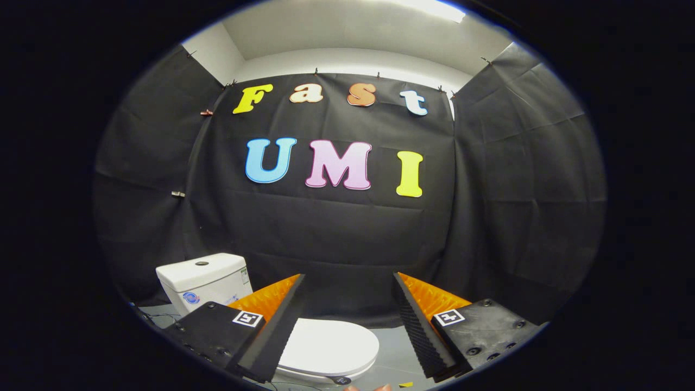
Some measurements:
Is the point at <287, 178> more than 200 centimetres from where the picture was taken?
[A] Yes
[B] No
[B] No
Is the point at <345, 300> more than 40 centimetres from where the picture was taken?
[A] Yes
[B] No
[A] Yes
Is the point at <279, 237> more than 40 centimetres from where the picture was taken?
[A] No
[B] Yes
[B] Yes
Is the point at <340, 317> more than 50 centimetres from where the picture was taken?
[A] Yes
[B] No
[A] Yes
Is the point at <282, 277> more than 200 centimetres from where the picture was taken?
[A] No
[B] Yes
[A] No
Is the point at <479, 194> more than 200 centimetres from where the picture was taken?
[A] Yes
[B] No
[B] No
